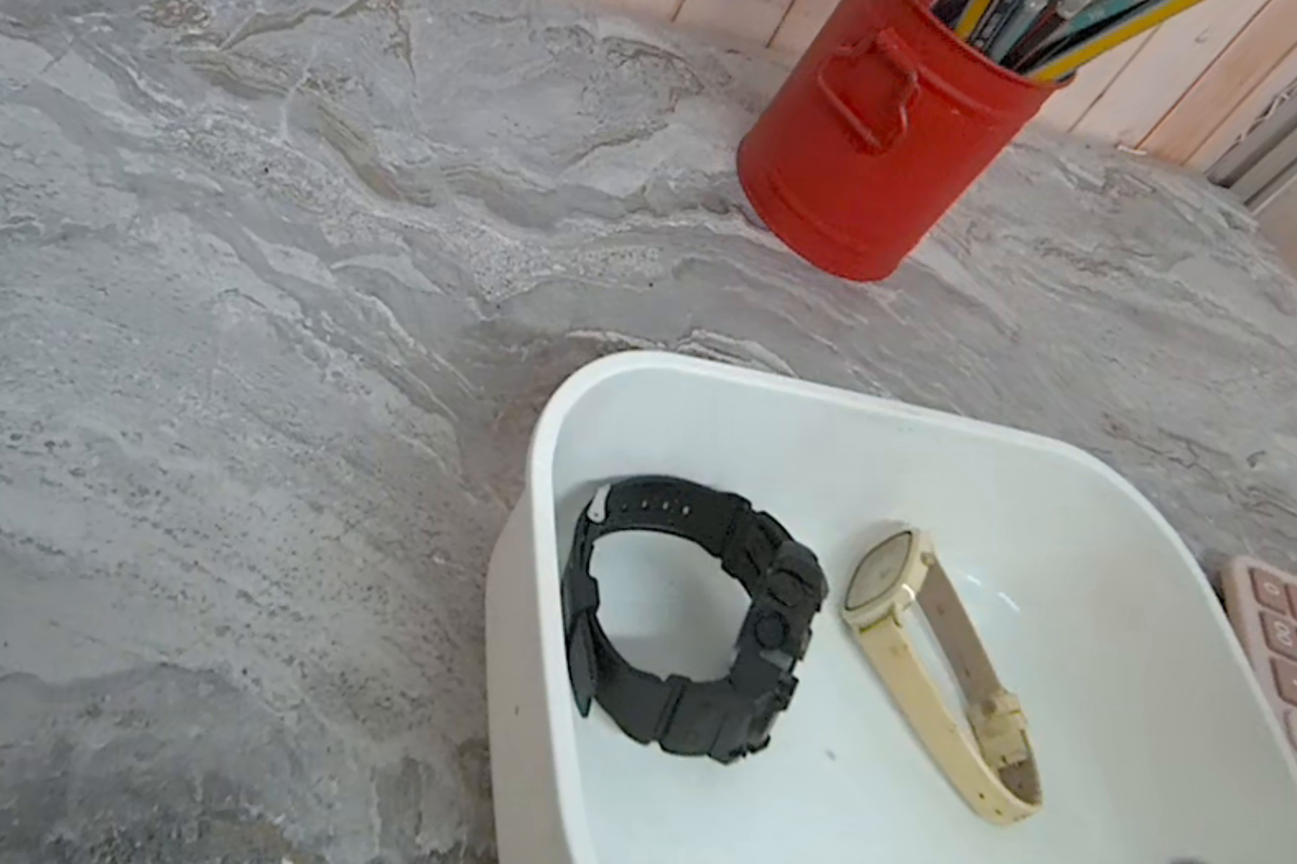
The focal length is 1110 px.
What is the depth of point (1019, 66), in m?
0.41
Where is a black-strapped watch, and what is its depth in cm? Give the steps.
Pixel: (706, 718)
Edges: (639, 741), (723, 493)
Size in pixels = √((723 - 639)² + (741 - 493)²) = 262 px
Physical size ≈ 7.0 cm
Depth = focal length × physical size / size in pixels = 1110 × 7.0 / 262 = 29.7 cm
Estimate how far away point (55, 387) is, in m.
0.29
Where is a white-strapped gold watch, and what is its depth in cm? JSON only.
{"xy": [981, 752], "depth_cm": 34.9}
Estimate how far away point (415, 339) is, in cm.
35.8
